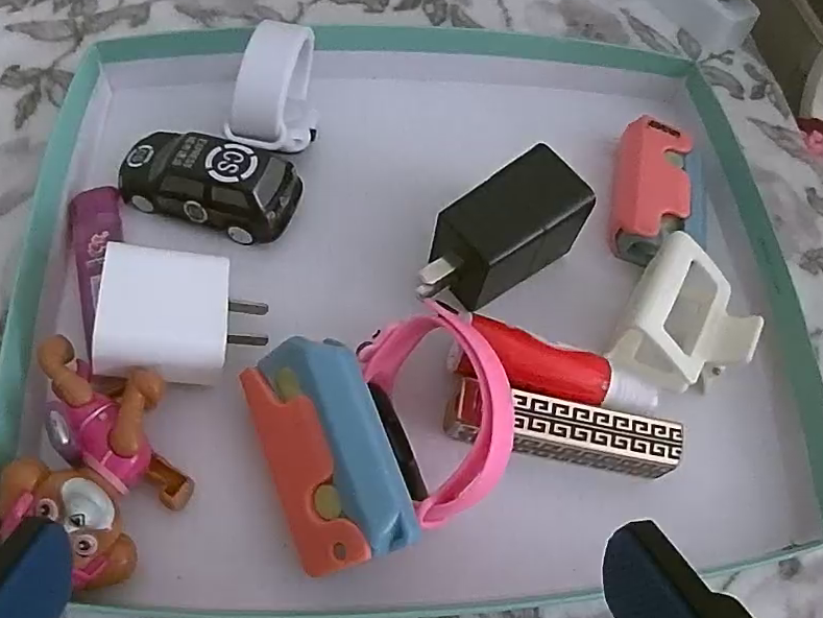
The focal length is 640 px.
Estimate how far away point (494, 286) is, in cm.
21.7
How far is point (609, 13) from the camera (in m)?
0.316
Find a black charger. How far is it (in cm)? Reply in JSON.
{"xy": [515, 226], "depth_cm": 20.1}
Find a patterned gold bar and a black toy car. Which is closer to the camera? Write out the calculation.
Patterned gold bar: pixel (599, 440), depth ≈ 19.1 cm
Black toy car: pixel (213, 189), depth ≈ 22.2 cm
Comparison: 19.1 < 22.2
Closer: patterned gold bar
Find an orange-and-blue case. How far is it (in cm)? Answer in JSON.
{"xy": [333, 466], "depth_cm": 17.6}
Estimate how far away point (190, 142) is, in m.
0.228
